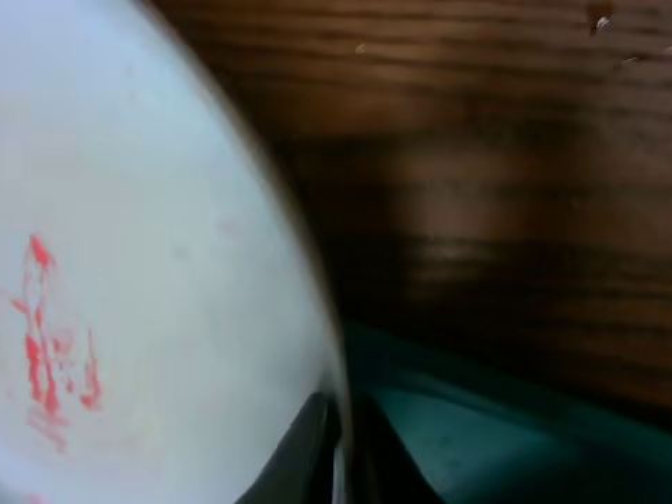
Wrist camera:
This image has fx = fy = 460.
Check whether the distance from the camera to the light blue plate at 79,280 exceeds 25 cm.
nope

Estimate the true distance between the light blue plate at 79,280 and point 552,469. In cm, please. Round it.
12 cm

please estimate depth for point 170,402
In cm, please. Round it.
12 cm

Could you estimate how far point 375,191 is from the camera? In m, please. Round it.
0.10 m

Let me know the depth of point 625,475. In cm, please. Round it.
9 cm

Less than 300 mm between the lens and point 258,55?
yep

